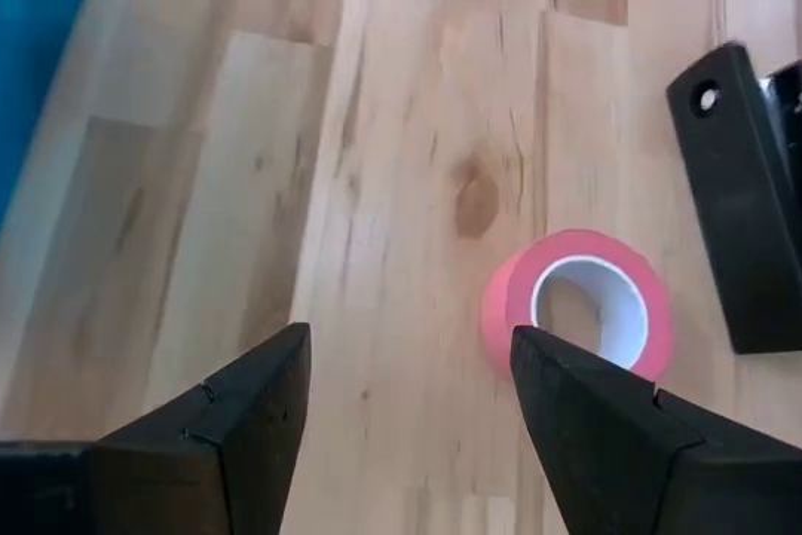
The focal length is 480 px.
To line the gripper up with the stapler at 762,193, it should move 138 millimetres right and 22 millimetres up.
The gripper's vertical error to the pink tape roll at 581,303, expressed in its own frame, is 22 millimetres down.
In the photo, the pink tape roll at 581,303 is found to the right of the gripper.
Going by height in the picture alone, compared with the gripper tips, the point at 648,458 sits lower.
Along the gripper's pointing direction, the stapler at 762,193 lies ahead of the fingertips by 84 millimetres.
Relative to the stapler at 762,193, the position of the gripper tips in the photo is lower.
